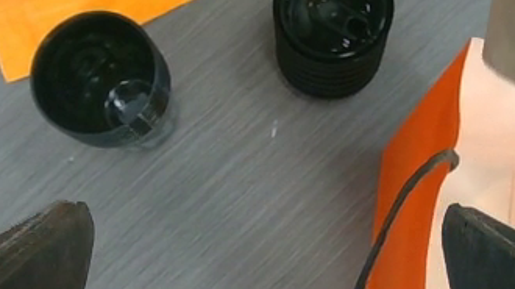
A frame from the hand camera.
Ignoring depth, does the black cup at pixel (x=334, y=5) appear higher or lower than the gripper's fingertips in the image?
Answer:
In the image, the black cup at pixel (x=334, y=5) appears higher than the gripper's fingertips.
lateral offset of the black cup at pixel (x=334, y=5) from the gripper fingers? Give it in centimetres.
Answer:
Taken left-right from the claw, the black cup at pixel (x=334, y=5) is located 4.8 cm to the right.
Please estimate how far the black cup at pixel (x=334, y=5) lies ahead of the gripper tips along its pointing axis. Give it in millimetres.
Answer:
Depth-wise, along the approach, the black cup at pixel (x=334, y=5) lies in front of the fingers by 297 mm.
